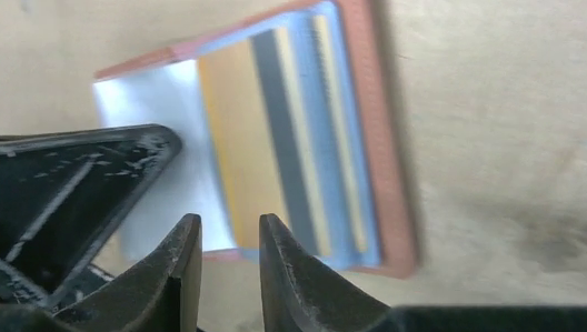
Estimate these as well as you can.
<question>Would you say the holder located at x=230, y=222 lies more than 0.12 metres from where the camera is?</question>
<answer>yep</answer>
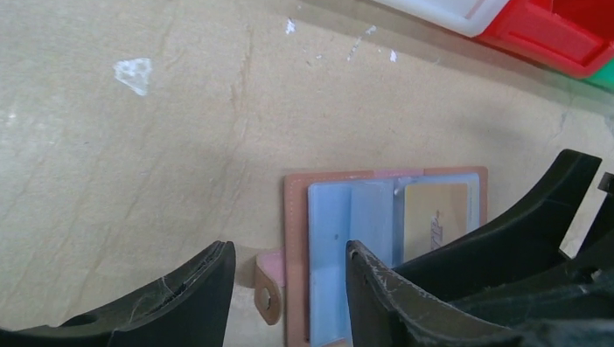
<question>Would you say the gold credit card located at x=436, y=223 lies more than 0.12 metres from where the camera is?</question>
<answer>yep</answer>
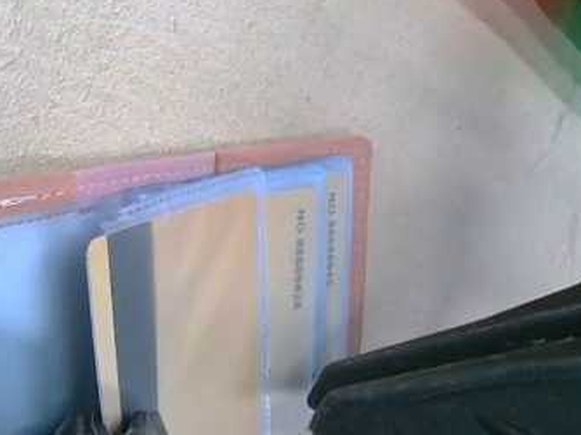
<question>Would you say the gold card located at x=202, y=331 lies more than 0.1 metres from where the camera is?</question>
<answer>yep</answer>
